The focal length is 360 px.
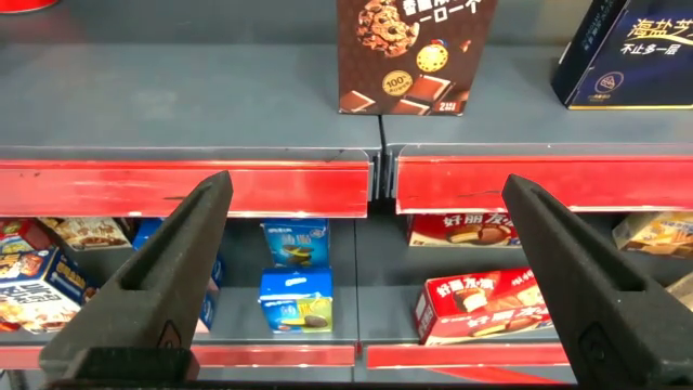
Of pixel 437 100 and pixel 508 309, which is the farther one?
pixel 508 309

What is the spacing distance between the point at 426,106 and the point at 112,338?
22.9 cm

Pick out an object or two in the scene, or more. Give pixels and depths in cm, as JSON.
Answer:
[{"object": "brown cookie box", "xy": [412, 54], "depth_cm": 22.0}]

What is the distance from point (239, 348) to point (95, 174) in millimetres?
414

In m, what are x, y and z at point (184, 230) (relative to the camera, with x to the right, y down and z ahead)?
(-0.042, 0.009, 0.092)

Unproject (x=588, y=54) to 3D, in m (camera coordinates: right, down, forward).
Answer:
(0.165, -0.094, 0.237)

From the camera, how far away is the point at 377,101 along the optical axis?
0.248 meters

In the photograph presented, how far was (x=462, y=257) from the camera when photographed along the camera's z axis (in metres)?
0.657

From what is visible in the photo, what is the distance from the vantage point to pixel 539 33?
343 millimetres

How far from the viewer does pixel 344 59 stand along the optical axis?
22.2 centimetres

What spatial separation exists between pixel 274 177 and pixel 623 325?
7.91 inches

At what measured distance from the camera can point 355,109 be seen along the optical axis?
25.5 centimetres

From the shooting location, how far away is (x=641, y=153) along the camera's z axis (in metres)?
0.236

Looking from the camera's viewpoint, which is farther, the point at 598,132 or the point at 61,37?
the point at 61,37

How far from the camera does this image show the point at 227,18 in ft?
1.184

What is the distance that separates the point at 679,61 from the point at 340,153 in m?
0.232

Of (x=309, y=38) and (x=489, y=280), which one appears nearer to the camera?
(x=309, y=38)

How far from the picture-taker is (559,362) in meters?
0.573
